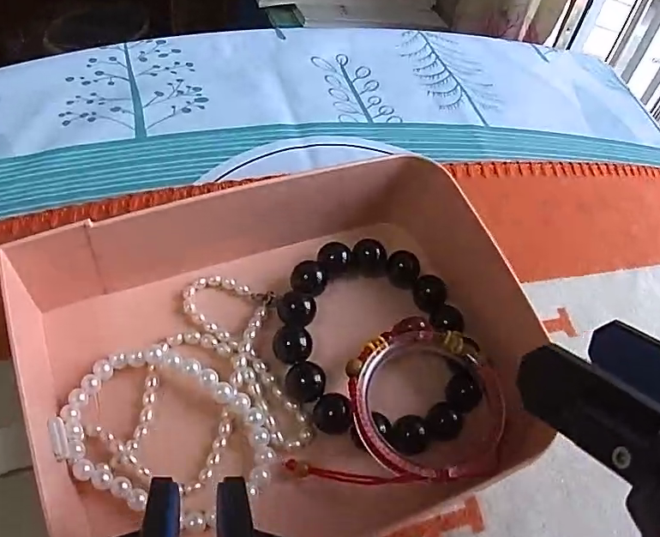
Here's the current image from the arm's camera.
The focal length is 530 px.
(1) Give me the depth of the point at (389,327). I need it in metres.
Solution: 0.221 m
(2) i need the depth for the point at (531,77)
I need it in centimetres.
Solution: 37.4 cm
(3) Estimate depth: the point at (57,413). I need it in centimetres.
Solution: 16.5 cm
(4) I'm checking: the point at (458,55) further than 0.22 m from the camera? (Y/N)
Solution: Y
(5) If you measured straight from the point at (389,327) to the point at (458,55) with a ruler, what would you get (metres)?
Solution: 0.246 m
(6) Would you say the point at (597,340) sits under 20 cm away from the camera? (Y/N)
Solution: Y
